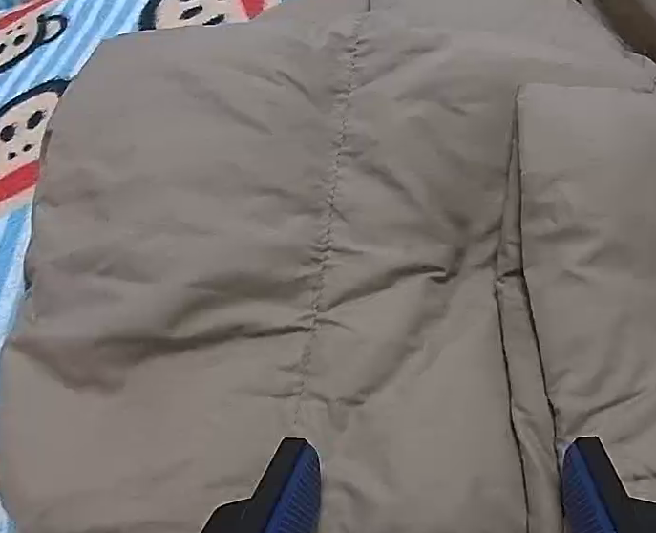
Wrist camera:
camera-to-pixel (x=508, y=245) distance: 14.1cm
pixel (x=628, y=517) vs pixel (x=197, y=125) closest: pixel (x=628, y=517)
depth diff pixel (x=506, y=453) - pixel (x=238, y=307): -2.7cm
